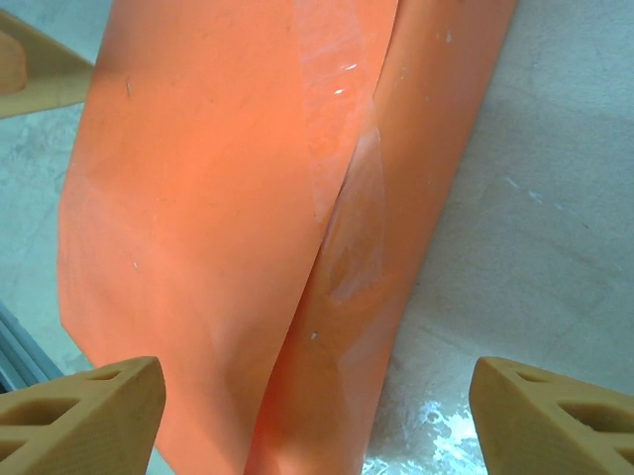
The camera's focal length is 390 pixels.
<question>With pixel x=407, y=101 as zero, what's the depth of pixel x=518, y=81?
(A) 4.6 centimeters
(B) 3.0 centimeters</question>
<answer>(A)</answer>
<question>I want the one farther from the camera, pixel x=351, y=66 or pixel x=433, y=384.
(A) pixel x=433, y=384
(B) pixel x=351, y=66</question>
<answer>(A)</answer>
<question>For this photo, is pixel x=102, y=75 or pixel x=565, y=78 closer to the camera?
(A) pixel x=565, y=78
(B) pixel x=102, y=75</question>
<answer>(A)</answer>
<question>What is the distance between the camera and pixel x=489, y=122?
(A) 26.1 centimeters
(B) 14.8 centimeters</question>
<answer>(B)</answer>
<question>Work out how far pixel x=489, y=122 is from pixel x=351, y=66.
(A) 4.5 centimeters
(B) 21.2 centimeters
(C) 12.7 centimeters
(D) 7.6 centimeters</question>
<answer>(D)</answer>
